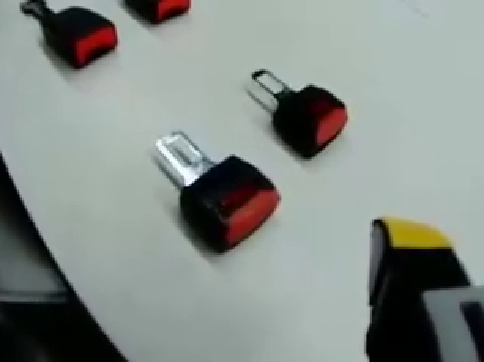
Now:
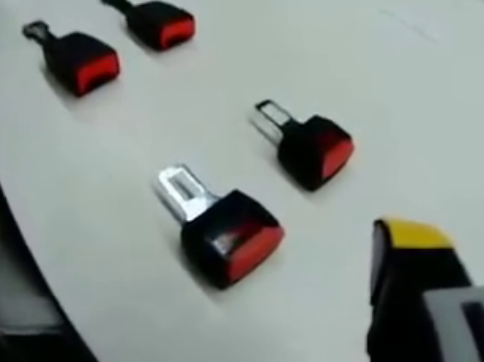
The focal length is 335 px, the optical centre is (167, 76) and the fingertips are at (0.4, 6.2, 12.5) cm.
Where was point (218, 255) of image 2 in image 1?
[216, 220]
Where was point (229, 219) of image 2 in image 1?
[226, 184]
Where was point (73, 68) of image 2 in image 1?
[71, 41]
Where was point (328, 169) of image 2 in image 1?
[323, 136]
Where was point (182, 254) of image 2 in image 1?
[181, 219]
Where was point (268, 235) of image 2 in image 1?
[265, 199]
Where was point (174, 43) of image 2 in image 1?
[170, 16]
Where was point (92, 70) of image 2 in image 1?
[90, 42]
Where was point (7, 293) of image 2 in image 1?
[7, 261]
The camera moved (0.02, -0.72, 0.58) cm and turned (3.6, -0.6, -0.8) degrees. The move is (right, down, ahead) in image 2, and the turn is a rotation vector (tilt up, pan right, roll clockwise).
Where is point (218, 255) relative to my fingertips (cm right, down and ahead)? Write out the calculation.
Same point in image 1: (216, 220)
Lens distortion: too large to triangulate
Estimated depth ≈ 16.2 cm
Right of the camera ≈ 2.8 cm
Down from the camera ≈ 9.8 cm
Offset = (right, down, depth) - fingertips = (2.8, 9.8, 16.2) - (0.4, 6.2, 12.5) = (2.4, 3.6, 3.7) cm
Between the fingers? no
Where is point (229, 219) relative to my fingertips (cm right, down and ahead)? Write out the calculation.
Same point in image 1: (226, 184)
Lens distortion: too large to triangulate
Estimated depth ≈ 17.8 cm
Right of the camera ≈ 3.6 cm
Down from the camera ≈ 8.3 cm
Offset = (right, down, depth) - fingertips = (3.6, 8.3, 17.8) - (0.4, 6.2, 12.5) = (3.2, 2.1, 5.3) cm
Between the fingers? no
